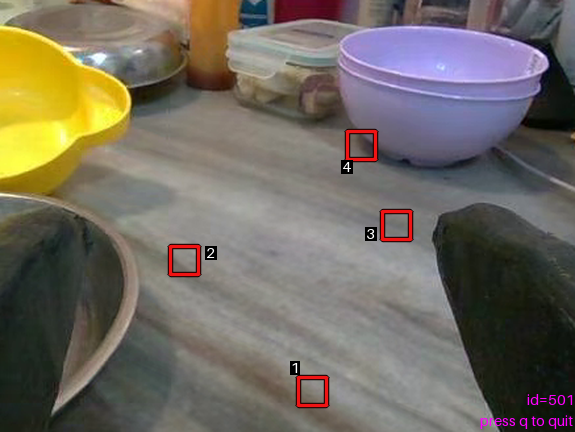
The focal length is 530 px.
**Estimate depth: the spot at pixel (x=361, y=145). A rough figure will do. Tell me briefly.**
Roughly 424 mm from the viewpoint.

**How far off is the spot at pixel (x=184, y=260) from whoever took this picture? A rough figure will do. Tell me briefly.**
264 mm, roughly.

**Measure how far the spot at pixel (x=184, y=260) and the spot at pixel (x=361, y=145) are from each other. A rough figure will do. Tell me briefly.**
approx 208 mm

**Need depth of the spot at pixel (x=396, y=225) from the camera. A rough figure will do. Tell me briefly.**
314 mm from the camera.

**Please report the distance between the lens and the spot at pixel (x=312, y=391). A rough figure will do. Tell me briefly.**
Depth: 198 mm.

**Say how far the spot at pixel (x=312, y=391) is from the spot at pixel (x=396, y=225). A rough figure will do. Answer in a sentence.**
They're about 141 mm apart.

